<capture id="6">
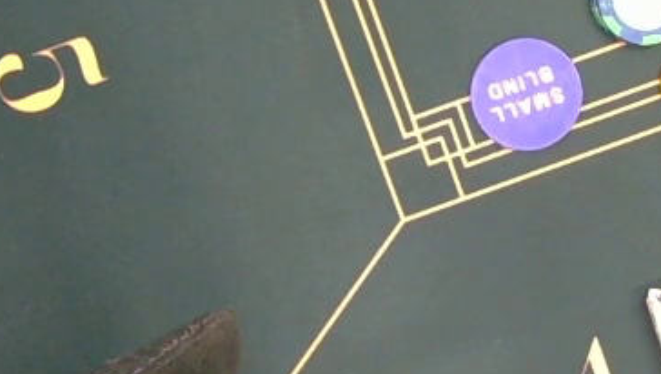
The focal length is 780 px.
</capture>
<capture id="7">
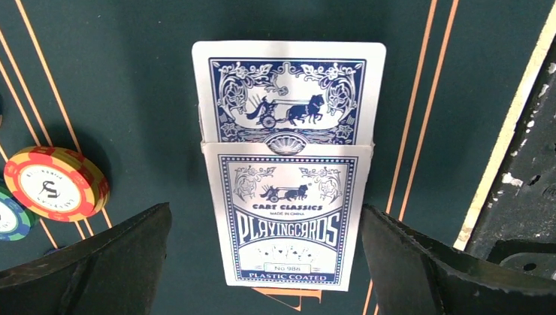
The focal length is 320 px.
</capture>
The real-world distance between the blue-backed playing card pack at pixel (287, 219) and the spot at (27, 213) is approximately 136 millimetres.
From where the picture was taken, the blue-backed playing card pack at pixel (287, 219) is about 144 millimetres away.
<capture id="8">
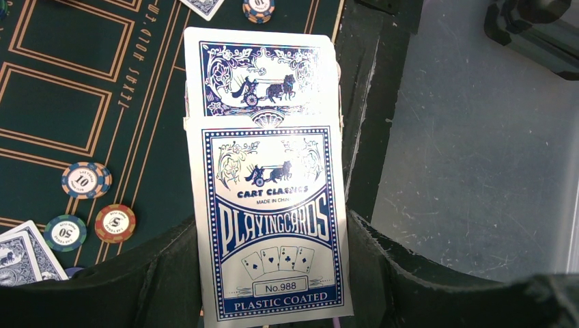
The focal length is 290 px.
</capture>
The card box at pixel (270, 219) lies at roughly 119 millimetres from the camera.
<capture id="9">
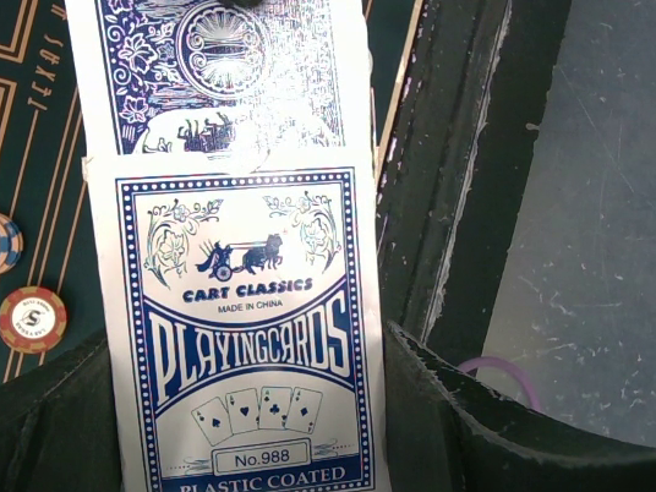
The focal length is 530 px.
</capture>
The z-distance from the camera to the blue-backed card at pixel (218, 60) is 113 millimetres.
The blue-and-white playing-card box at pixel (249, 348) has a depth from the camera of 118 millimetres.
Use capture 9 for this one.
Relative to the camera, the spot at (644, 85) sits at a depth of 437 millimetres.
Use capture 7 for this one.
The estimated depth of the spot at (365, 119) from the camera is 116 millimetres.
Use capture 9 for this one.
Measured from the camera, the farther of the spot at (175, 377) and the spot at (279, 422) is the spot at (175, 377).
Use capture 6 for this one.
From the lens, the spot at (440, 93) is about 332 millimetres away.
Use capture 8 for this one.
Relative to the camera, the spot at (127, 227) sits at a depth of 326 millimetres.
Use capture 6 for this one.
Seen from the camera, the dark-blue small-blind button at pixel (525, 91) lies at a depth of 322 millimetres.
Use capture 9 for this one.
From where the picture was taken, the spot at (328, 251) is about 122 millimetres away.
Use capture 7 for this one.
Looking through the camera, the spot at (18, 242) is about 194 millimetres away.
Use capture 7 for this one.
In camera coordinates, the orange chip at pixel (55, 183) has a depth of 145 millimetres.
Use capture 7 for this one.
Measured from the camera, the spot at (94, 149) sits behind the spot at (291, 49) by 49 millimetres.
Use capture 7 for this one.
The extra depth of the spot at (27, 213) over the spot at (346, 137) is 47 millimetres.
